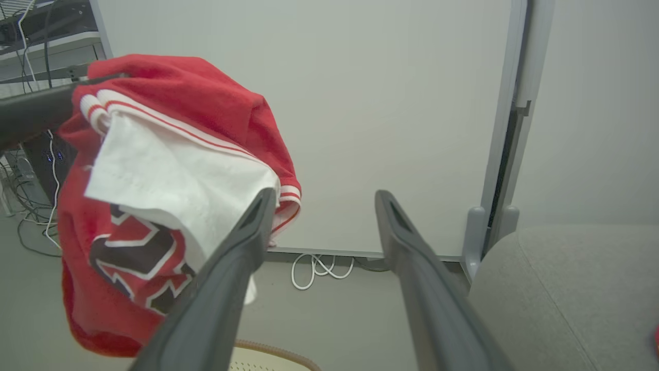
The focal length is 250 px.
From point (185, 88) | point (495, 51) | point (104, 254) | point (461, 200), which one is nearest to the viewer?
point (104, 254)

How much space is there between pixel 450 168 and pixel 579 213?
0.35m

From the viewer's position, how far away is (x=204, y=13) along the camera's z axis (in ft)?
1.87

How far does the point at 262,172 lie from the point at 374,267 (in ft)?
2.45

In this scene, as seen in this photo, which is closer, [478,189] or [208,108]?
[208,108]

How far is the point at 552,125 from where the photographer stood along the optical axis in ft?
1.77

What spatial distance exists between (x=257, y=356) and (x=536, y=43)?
80.7 cm

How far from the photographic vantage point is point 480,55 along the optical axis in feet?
1.67

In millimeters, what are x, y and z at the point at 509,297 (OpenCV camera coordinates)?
(244, 151, 324)

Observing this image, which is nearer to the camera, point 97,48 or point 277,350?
point 277,350

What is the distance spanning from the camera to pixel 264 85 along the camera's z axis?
2.016 feet

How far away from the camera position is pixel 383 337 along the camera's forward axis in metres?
0.59

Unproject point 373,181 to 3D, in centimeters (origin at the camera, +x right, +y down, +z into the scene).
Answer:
(12.2, -0.6, 66.6)

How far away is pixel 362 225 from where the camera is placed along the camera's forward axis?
0.73 meters

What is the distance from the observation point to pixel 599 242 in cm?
31.8

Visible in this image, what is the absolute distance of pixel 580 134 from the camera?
21.02 inches

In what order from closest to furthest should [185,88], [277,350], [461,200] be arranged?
[185,88] < [277,350] < [461,200]

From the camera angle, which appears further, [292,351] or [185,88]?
[292,351]

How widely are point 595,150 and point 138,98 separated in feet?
2.70

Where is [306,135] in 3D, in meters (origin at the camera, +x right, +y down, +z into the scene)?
(-0.053, -0.124, 0.646)

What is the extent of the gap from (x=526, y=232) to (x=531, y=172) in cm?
28.6

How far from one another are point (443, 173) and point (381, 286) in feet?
1.22

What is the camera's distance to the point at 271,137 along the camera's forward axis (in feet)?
0.51
